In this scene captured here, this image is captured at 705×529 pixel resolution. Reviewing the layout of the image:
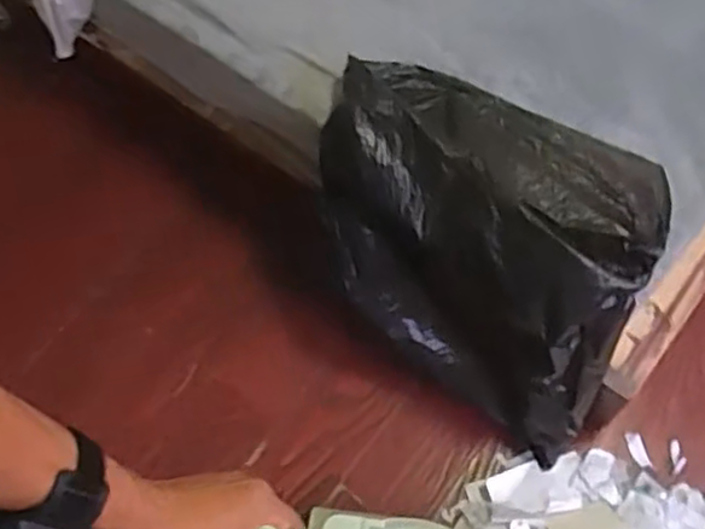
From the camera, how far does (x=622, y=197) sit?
1052mm

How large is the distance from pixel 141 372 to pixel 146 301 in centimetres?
14.6

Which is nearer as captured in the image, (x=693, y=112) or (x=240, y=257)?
(x=693, y=112)

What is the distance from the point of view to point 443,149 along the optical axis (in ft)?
3.371

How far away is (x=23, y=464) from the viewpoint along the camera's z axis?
0.421 m

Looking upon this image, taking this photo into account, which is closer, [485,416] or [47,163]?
[485,416]

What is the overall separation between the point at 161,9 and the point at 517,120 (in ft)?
1.943

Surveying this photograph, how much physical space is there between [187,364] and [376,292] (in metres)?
0.445

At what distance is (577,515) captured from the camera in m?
1.239

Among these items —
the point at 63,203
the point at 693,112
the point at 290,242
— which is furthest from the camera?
the point at 63,203

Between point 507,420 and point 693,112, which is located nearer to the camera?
point 693,112

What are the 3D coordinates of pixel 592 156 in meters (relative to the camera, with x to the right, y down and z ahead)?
(0.330, -0.149, 1.083)

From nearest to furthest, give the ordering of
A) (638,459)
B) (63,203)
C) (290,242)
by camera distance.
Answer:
(638,459)
(290,242)
(63,203)

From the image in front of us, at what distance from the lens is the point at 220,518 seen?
515 mm

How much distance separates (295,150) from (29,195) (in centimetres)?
79.0

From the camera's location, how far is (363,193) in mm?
1081

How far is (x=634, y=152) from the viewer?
3.536 ft

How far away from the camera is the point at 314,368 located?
4.653 ft

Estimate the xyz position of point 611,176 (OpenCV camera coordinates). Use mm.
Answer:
(351, -119, 1066)

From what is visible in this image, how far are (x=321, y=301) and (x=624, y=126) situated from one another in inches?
24.02

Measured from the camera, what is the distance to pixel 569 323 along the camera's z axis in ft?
3.247

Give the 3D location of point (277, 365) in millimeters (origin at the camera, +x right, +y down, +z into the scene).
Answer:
(-139, 186, 1428)

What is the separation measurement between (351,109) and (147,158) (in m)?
0.832
